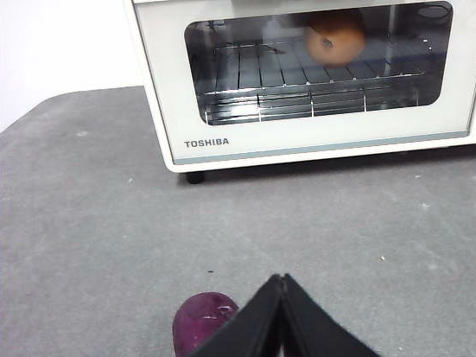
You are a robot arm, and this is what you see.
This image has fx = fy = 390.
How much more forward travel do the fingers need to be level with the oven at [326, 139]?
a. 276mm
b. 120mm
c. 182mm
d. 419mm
a. 276mm

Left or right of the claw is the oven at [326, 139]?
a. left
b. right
b. right

